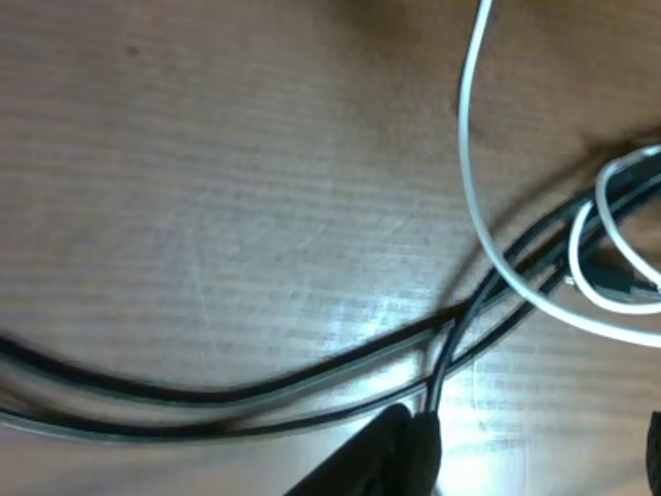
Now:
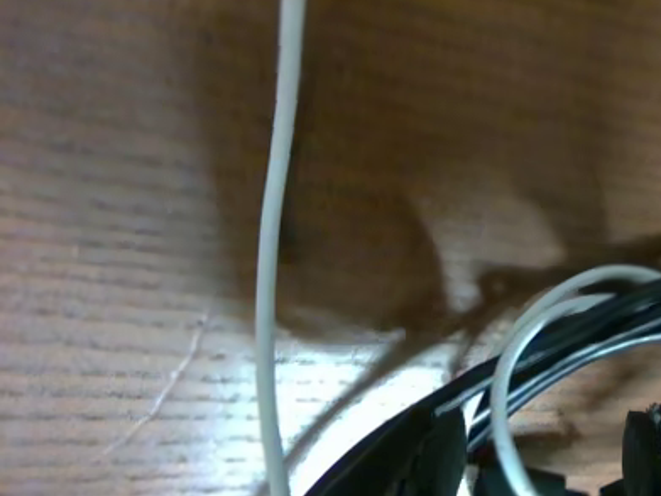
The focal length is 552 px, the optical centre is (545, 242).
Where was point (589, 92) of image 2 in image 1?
[654, 19]
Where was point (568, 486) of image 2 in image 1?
[643, 285]
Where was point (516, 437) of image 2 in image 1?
[610, 246]
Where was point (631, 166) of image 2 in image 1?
out of view
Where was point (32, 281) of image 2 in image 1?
[363, 129]
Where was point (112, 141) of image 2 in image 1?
[406, 50]
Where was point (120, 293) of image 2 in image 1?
[402, 137]
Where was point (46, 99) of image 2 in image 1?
[379, 28]
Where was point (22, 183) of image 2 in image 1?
[364, 74]
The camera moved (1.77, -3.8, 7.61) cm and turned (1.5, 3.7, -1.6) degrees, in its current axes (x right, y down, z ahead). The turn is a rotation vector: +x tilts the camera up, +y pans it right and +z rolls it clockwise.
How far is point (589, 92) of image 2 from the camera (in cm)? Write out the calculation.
In image 1: (654, 19)
Lens distortion: small
Corrected for the turn = (654, 19) rotated by (-1.5, -3.7, 1.6) degrees = (622, 41)
Disparity in y = 41 − 92 = -51 px
Pixels from centre = 41 − 242 = -201 px
Depth = (focal length × move down − pixels from centre × move ahead) ÷ disparity = (552 × (-3.8) − (-201) × 7.61) ÷ (-51) = (-2097.6 − (-1529.61)) ÷ (-51) = -567.99 ÷ (-51) = 11.1 cm
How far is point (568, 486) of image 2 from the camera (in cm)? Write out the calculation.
In image 1: (643, 285)
Lens distortion: small
Corrected for the turn = (643, 285) rotated by (-1.5, -3.7, 1.6) degrees = (605, 301)
Disparity in y = 301 − 486 = -185 px
Pixels from centre = 301 − 242 = 59 px
Depth = (focal length × move down − pixels from centre × move ahead) ÷ disparity = (552 × (-3.8) − 59 × 7.61) ÷ (-185) = (-2097.6 − 448.99) ÷ (-185) = -2546.59 ÷ (-185) = 13.8 cm
